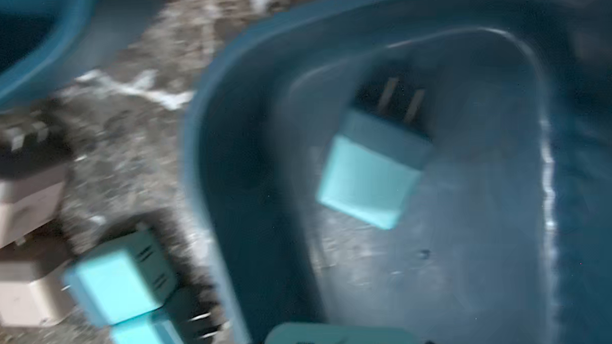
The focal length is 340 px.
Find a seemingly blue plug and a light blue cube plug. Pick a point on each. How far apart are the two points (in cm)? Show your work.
Seemingly blue plug: pixel (381, 151), depth: about 14.9 cm
Light blue cube plug: pixel (164, 339), depth: about 19.8 cm
Difference in the image plane: about 15.6 cm
Depth difference = 19.8 - 14.9 = 4.9 cm
Straight-line distance = sqrt(difference in the image plane^2 + depth difference^2) = sqrt(15.6^2 + 4.9^2) = 16.4 cm
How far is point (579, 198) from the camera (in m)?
0.16
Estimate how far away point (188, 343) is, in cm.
20.2
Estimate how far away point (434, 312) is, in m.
0.20
